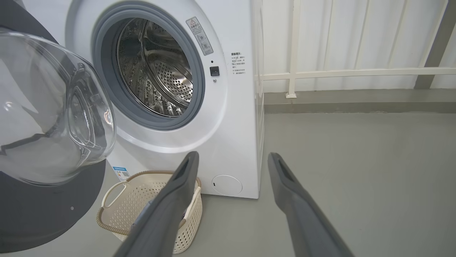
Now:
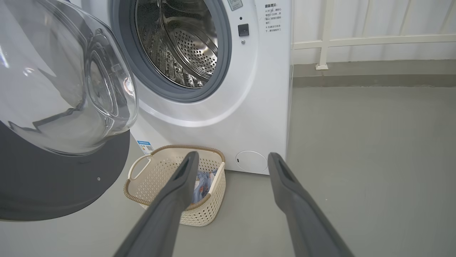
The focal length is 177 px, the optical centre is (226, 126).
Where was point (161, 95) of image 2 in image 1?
[140, 122]
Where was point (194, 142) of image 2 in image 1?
[171, 167]
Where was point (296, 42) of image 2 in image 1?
[267, 74]
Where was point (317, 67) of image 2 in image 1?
[287, 95]
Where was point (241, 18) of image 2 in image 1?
[212, 61]
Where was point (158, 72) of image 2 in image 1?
[137, 101]
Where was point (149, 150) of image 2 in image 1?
[125, 176]
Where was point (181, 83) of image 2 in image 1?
[160, 110]
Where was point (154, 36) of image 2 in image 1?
[135, 66]
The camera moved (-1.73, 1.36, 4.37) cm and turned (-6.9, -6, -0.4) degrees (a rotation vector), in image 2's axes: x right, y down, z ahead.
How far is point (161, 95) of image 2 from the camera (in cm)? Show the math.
Same point in image 1: (140, 122)
Lens distortion: small
With the camera's turn undone = (140, 122) rotated by (6.9, 6, 0.4) degrees = (161, 101)
Parallax in y = 101 − 95 = 6 px, too small to triangulate
Estimated depth ≈ 53.0 cm
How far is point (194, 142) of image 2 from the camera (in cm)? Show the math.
Same point in image 1: (171, 167)
Lens distortion: small
With the camera's turn undone = (171, 167) rotated by (6.9, 6, 0.4) degrees = (191, 144)
Parallax in x = 191 − 194 = -3 px, too small to triangulate
Estimated depth ≈ 58.7 cm
